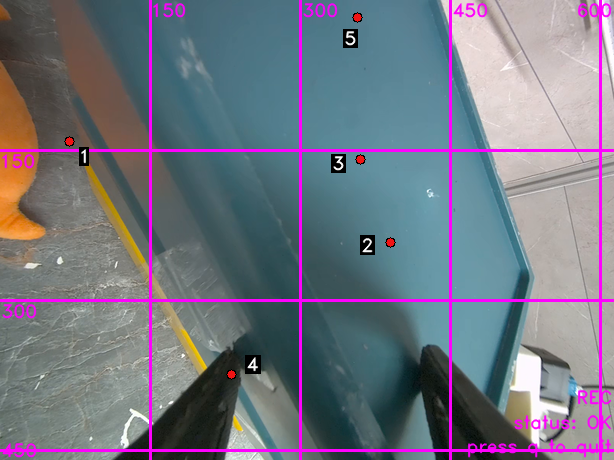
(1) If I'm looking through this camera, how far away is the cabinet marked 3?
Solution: Approximately 8.6 cm.
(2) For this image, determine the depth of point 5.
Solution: Approximately 9.3 cm.
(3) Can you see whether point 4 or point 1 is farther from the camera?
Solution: Point 1.
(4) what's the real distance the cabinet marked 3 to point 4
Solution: Approximately 7.9 cm.
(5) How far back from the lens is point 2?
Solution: Approximately 9.1 cm.
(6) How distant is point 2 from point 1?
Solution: Approximately 26.8 cm.
